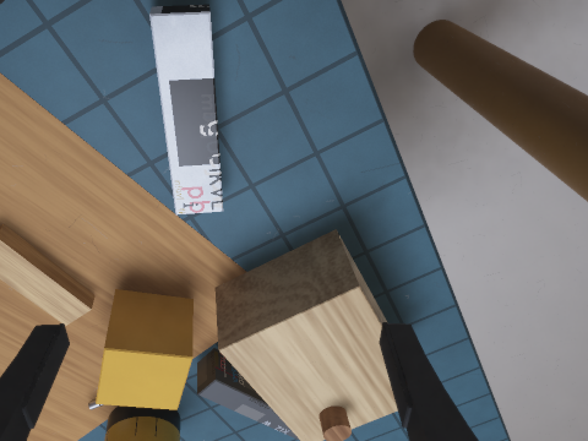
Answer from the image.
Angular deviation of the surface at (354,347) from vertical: 90 degrees
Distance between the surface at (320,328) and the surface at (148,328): 10 centimeters
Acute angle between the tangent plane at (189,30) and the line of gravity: 90 degrees
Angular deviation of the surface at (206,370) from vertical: 0 degrees
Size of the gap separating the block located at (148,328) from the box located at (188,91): 7 centimeters
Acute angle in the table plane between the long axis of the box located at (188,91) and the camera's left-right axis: 89 degrees
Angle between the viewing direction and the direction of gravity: 36 degrees
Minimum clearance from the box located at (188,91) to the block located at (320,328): 6 centimeters
